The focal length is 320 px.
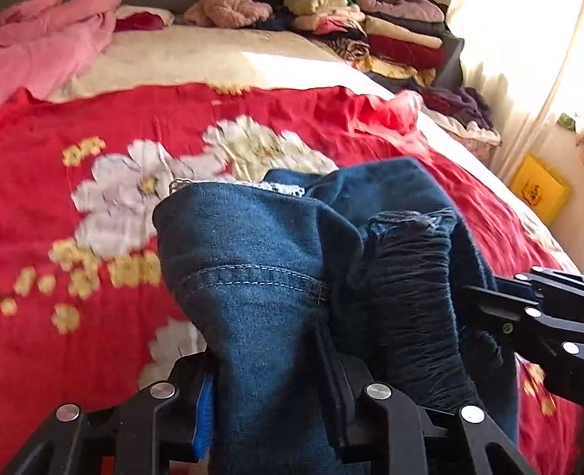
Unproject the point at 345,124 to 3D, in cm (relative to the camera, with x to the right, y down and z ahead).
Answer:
(8.7, -17.8, 47.6)

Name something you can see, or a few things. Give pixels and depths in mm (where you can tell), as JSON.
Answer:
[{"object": "yellow box", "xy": [539, 189]}, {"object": "folded blue denim pants", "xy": [269, 287], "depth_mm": 105}, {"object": "red flowered blanket", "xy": [10, 287], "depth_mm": 168}]

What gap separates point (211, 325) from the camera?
0.10m

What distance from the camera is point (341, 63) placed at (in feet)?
3.35

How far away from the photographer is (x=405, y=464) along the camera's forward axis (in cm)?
5.1

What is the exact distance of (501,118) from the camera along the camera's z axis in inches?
55.21

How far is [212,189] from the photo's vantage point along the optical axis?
0.12 m

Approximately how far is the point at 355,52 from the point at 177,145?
1455 millimetres

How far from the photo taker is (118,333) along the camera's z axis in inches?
6.78

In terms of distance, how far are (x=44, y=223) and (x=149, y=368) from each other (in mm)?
164

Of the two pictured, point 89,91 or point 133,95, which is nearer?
point 133,95

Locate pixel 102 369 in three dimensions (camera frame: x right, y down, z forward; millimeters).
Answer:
(-112, 78, 153)

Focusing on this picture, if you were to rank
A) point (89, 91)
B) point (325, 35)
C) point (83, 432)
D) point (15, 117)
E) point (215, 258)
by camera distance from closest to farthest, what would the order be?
point (83, 432), point (215, 258), point (15, 117), point (89, 91), point (325, 35)

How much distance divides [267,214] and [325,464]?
9.5 cm

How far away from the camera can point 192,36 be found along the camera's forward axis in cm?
104.2

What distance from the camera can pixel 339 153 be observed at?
0.41 m

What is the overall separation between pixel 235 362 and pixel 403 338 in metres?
0.07

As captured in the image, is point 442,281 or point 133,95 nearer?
point 442,281
